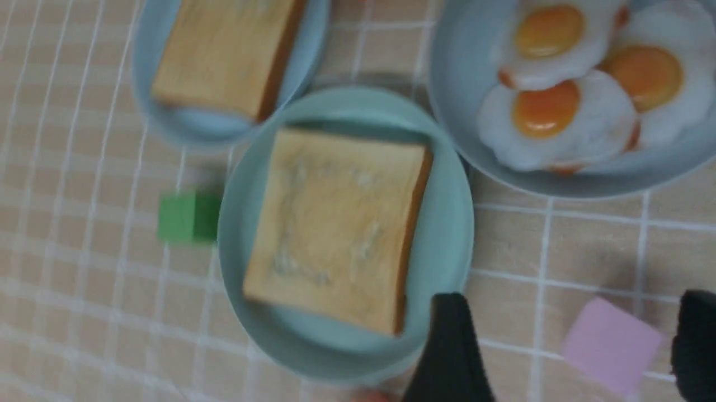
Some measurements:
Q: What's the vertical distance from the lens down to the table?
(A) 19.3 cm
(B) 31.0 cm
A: (B) 31.0 cm
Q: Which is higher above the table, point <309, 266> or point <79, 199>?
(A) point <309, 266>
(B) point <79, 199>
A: (A) point <309, 266>
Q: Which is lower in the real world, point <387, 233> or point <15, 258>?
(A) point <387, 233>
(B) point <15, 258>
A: (B) point <15, 258>
